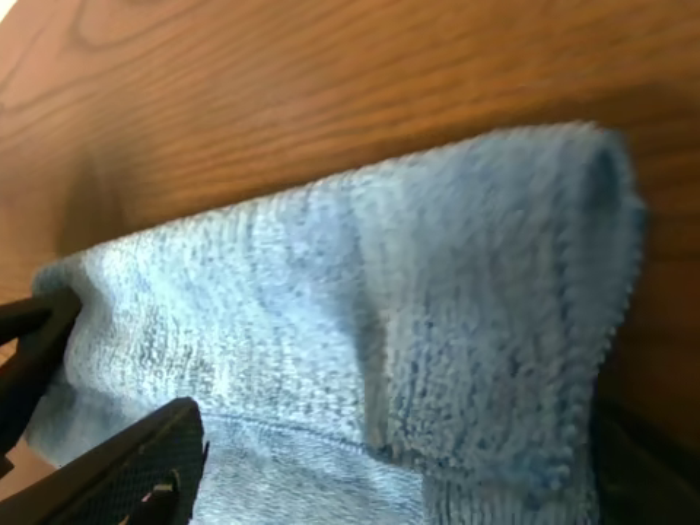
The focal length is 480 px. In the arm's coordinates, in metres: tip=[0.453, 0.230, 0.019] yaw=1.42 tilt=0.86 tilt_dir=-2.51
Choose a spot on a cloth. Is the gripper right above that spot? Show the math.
Cloth: at (376, 311)
Spot straight below the gripper: (406, 428)
Offset right in the picture: about -0.011 m
Offset up in the picture: about 0.026 m
Picture right, in the arm's axes = (cos(yaw), sin(yaw)) = (cos(1.42), sin(1.42)) = (0.150, 0.989)
Picture up, in the arm's axes = (-sin(yaw), cos(yaw)) = (-0.989, 0.150)
Move = offset right * picture right + offset up * picture up = -0.011 * (0.150, 0.989) + 0.026 * (-0.989, 0.150) = (-0.027, -0.007) m
New position = tip + move = (0.453, 0.230) + (-0.027, -0.007) = (0.426, 0.223) m
Length of the move = sqrt((-0.027)^2 + (-0.007)^2) = 0.028 m
Lined up (within 0.02 m)? 0.028 >= 0.02, so no
